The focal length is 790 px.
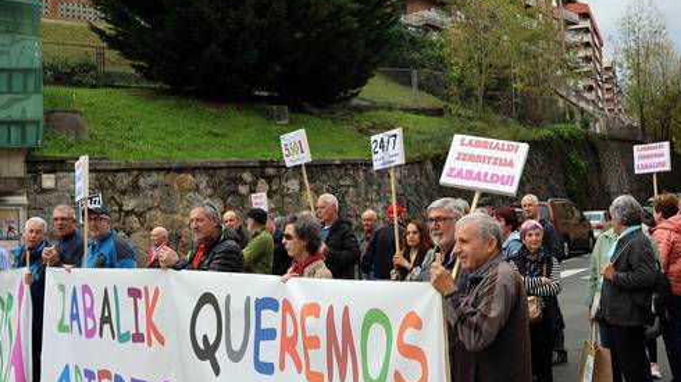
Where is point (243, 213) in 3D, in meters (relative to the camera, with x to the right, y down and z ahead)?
(-2.54, 0.59, 21.07)

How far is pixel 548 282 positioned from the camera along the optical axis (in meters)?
6.57

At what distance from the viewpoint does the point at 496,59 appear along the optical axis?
34.8 m

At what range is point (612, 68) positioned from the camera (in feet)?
171

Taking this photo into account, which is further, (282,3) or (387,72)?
(387,72)

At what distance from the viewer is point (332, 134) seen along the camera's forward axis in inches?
1011

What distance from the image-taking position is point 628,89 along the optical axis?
49.0 meters

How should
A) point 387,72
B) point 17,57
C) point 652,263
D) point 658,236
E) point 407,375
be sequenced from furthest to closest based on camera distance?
point 387,72, point 17,57, point 658,236, point 652,263, point 407,375

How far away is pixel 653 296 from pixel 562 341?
3067 mm

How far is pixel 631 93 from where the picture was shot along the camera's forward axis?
160ft

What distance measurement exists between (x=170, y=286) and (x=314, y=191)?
55.6 feet

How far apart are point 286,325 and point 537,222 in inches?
125

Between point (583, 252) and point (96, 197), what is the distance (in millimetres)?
15475

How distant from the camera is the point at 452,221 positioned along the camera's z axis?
4.71 metres

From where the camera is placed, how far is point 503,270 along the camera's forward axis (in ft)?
12.3

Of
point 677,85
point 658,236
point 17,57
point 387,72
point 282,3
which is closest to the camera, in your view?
point 658,236

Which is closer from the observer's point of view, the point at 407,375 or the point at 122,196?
the point at 407,375

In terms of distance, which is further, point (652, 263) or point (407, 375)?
point (652, 263)

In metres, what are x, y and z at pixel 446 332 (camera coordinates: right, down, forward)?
(0.51, 0.68, 3.74)

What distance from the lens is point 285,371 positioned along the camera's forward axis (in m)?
4.57

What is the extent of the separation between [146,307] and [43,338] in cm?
161

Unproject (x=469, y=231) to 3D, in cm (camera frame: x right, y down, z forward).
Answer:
(63, 20, 384)

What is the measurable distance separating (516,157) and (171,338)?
2.71 m
